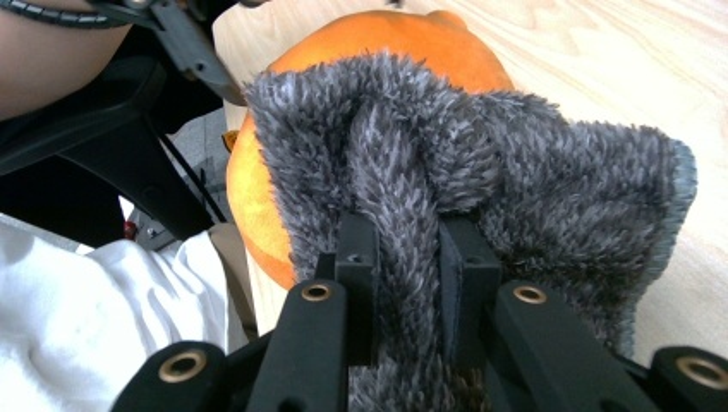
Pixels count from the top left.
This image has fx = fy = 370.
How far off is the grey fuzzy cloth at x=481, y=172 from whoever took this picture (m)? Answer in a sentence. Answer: Seen from the camera, the grey fuzzy cloth at x=481, y=172 lies at a depth of 0.084m.
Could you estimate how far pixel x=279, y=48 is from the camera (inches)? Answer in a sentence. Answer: The distance between the lens and pixel x=279, y=48 is 14.8in.
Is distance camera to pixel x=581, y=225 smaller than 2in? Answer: no
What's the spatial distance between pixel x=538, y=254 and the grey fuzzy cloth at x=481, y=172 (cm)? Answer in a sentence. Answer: The real-world distance between pixel x=538, y=254 and the grey fuzzy cloth at x=481, y=172 is approximately 2.5cm.
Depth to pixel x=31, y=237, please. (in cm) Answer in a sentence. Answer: In this image, the depth of pixel x=31, y=237 is roughly 34.5cm.
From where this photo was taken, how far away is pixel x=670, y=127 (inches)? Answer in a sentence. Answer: Relative to the camera, pixel x=670, y=127 sits at a depth of 6.9in.
